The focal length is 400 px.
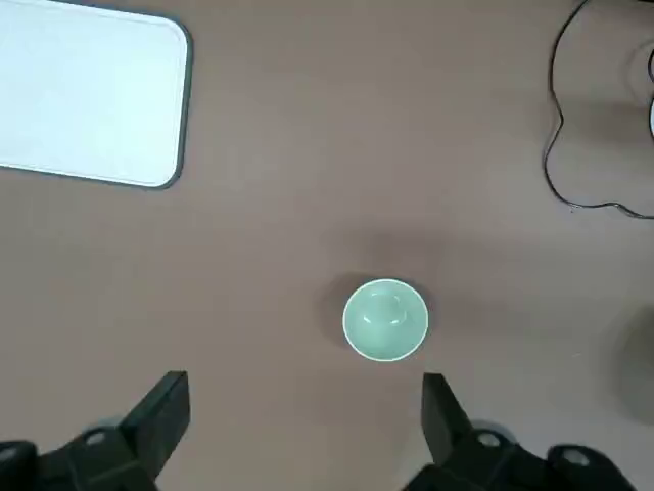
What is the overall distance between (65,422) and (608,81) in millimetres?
988

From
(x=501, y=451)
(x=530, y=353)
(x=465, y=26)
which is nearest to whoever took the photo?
(x=501, y=451)

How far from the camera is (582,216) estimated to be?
0.59 metres

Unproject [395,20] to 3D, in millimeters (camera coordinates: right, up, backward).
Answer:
(95, 325, -556)

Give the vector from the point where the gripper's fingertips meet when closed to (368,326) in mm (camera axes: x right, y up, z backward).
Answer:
(68, -63, -439)

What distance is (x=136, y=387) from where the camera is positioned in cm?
63.7

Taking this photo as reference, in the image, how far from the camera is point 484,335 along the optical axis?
2.011ft

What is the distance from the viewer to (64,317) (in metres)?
0.62

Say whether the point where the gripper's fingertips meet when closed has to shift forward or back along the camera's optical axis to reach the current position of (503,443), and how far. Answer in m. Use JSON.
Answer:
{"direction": "back", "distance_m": 0.062}

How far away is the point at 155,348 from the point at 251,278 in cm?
19.4

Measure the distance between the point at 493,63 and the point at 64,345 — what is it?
782 mm

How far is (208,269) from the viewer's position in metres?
0.61

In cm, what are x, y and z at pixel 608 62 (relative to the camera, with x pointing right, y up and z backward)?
(39.7, 26.7, -55.7)

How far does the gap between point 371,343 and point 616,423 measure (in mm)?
421

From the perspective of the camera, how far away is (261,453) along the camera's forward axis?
25.48 inches

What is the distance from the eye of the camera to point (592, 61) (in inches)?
21.96

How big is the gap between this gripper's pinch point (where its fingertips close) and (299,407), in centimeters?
52.1

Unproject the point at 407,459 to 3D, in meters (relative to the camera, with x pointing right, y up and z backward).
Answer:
(0.128, -0.340, -0.643)

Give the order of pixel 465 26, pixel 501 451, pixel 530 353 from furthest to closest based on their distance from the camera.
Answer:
pixel 530 353
pixel 465 26
pixel 501 451

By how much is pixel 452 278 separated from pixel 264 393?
34.7cm

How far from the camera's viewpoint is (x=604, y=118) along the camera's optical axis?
0.57m

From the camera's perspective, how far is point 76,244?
23.95 inches

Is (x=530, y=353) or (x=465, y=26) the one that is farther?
(x=530, y=353)

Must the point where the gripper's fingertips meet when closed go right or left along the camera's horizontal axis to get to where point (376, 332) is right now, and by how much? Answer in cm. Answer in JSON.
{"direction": "right", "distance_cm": 8.0}

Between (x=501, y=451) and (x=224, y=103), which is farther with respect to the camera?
(x=224, y=103)

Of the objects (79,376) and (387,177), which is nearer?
(387,177)

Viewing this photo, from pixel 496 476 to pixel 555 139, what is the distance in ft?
2.00
